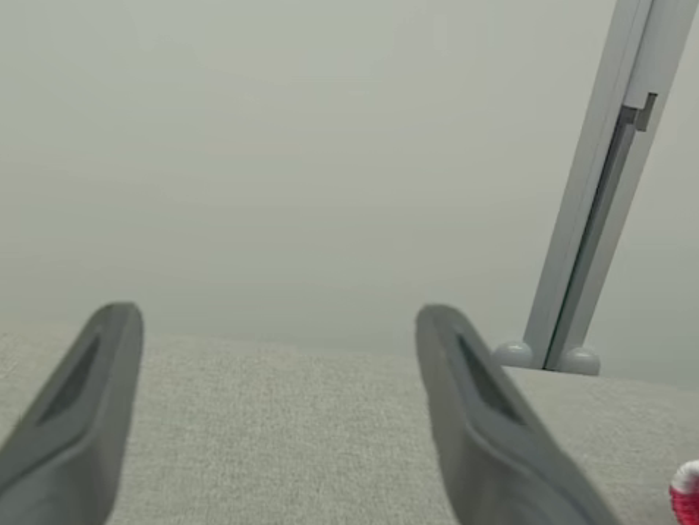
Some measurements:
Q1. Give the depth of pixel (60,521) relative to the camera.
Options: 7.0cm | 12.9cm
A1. 7.0cm

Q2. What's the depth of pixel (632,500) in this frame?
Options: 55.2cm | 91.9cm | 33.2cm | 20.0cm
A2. 33.2cm

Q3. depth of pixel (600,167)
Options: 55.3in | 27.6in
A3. 27.6in

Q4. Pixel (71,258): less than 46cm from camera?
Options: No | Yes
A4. No

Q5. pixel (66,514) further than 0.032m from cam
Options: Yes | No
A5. Yes

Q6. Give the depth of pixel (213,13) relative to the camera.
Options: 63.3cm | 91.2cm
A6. 63.3cm

